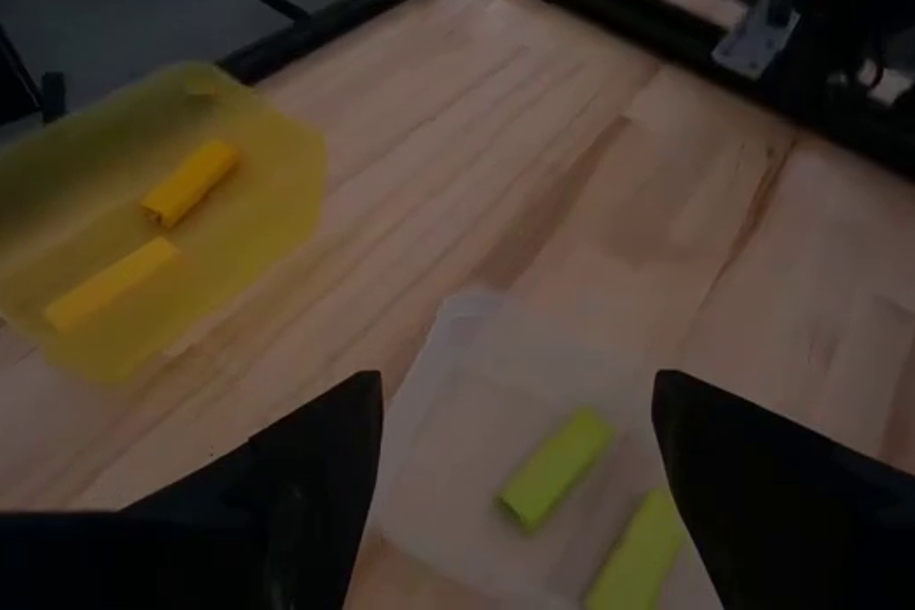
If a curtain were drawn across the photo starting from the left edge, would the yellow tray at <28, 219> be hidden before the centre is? Yes
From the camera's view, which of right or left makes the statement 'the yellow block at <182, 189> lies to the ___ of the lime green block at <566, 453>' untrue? Right
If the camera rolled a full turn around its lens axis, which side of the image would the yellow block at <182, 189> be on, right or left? Left
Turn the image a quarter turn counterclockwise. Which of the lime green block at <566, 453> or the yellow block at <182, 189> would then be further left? The yellow block
